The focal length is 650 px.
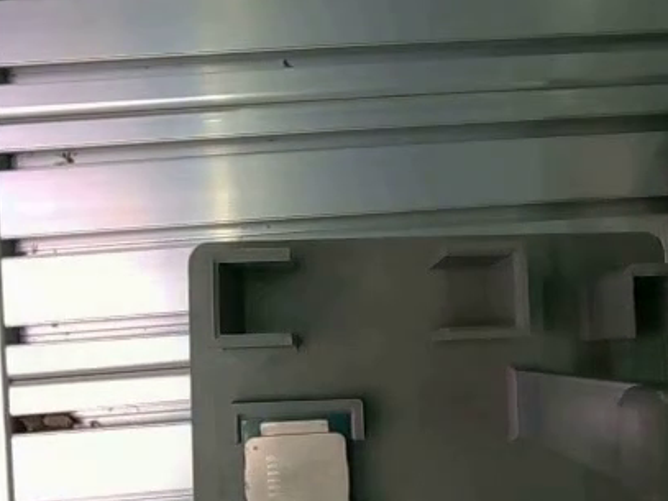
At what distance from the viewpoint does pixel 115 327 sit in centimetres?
29.6

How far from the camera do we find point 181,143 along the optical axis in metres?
0.31

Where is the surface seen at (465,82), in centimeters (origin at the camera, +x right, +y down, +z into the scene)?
(6.2, -7.8, 31.3)

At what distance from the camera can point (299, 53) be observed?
1.031 ft

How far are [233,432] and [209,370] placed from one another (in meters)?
0.03

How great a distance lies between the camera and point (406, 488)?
28.0 cm

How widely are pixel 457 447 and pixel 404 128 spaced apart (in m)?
0.15

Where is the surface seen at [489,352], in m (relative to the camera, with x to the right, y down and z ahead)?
(0.070, 0.046, 0.288)

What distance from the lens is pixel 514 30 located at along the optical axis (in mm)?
315

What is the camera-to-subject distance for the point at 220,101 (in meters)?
0.31

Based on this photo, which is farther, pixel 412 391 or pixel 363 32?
pixel 363 32

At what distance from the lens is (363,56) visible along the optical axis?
31.6 centimetres

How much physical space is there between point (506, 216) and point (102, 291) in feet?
0.62

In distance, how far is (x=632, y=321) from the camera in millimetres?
251

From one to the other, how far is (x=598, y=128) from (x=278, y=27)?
159mm

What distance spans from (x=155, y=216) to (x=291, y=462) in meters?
0.13

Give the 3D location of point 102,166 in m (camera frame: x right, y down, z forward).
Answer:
(-0.106, -0.038, 0.305)

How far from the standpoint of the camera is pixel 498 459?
282 millimetres

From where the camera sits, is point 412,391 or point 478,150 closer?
point 412,391

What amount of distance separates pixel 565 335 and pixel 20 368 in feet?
0.81

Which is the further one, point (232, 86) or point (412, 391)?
point (232, 86)
